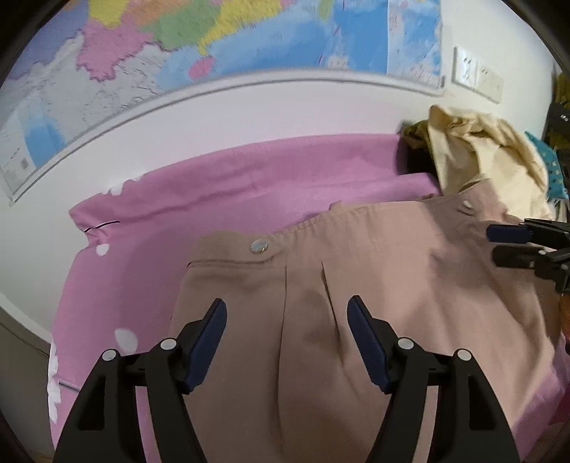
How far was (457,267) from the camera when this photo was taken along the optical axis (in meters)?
0.161

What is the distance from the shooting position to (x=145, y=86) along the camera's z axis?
19.0 centimetres

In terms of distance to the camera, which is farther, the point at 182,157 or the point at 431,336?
the point at 182,157

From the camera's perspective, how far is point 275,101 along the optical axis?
26.4cm

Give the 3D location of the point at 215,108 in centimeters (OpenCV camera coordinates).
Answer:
(-10.0, -19.3, 25.0)

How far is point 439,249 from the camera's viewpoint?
172mm

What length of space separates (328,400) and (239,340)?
7.0cm

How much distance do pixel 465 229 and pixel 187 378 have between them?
10.61 inches

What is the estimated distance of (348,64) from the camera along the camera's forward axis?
0.231 m

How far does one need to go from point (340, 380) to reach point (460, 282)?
140 mm

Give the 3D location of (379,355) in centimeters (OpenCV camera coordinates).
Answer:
(3.5, 4.1, 7.0)

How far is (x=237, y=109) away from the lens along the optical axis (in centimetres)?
26.1

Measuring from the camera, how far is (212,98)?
23.8cm

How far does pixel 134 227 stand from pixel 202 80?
0.826 ft

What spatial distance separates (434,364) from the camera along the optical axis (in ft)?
0.206

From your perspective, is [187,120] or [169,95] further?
[187,120]

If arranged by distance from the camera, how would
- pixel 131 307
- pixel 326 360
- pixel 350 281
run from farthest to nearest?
pixel 131 307, pixel 350 281, pixel 326 360

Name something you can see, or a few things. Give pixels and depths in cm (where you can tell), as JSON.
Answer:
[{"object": "crumpled cream garment", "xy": [481, 157]}, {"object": "shiny button", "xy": [258, 246], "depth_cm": 17.2}, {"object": "world map", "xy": [213, 54]}, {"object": "pink bedsheet", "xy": [249, 177], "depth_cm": 31.7}]
